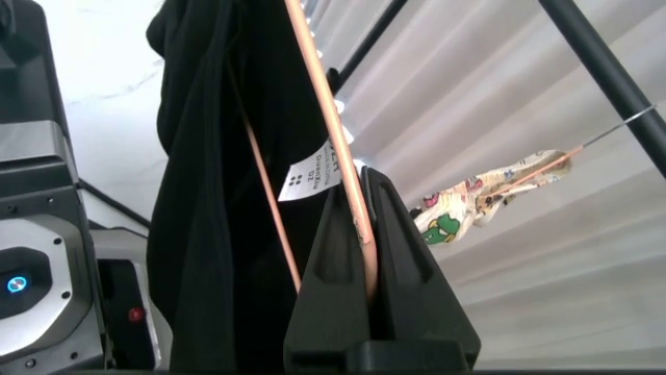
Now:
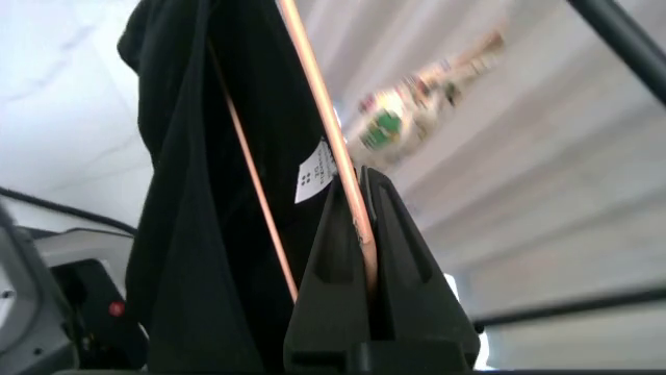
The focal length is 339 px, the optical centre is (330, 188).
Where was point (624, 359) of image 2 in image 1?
out of view
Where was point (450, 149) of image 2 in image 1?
[490, 239]
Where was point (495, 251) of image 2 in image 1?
[518, 359]
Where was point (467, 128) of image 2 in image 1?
[513, 223]
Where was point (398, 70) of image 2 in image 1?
[453, 150]
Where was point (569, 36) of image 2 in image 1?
[638, 162]
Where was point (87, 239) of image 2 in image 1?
[127, 239]
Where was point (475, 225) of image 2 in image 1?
[501, 324]
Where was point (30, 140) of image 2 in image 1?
[109, 136]
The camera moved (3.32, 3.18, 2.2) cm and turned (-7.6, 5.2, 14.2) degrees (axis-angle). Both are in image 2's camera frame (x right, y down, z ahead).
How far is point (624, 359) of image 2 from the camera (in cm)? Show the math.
Same point in image 1: out of view, so can't triangulate
Estimated depth ≈ 108.6 cm
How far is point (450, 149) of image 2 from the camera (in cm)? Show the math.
Same point in image 1: (490, 239)
Lens distortion: small
With the camera's turn undone = (490, 239) rotated by (7.6, -5.2, -14.2) degrees = (455, 158)
Disparity in y = 158 - 149 = 9 px, too small to triangulate
Estimated depth ≈ 131.2 cm
